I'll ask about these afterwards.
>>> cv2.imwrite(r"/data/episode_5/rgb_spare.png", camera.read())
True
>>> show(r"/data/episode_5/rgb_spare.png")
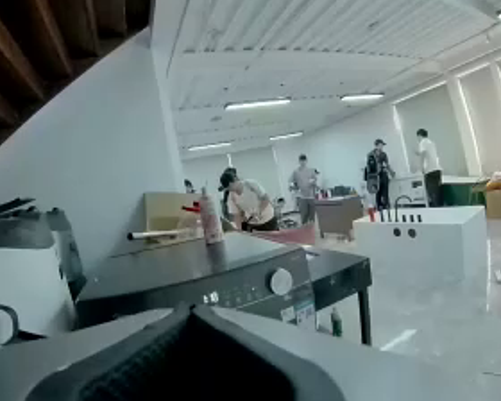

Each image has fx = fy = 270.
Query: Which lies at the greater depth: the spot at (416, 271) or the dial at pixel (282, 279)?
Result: spot at (416, 271)
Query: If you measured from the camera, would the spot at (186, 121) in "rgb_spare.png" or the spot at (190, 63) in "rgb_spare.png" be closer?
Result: spot at (190, 63) in "rgb_spare.png"
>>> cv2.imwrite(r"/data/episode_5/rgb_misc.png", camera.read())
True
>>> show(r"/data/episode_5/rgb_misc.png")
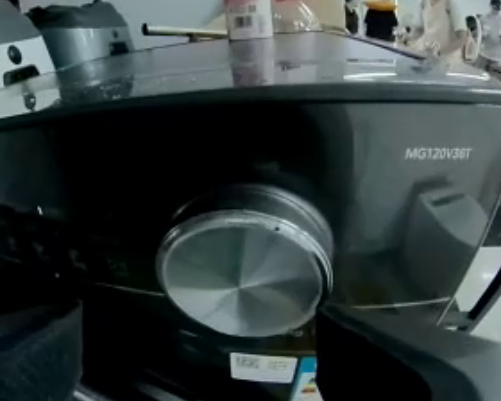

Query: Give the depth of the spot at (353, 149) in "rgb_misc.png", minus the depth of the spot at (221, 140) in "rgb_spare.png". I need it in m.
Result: -5.40
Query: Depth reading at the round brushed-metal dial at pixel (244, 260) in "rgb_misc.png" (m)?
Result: 0.09
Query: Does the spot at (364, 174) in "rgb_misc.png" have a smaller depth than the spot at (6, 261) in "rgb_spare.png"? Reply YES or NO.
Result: YES
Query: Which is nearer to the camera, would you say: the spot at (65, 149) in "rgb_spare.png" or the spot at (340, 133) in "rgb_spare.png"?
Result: spot at (65, 149) in "rgb_spare.png"
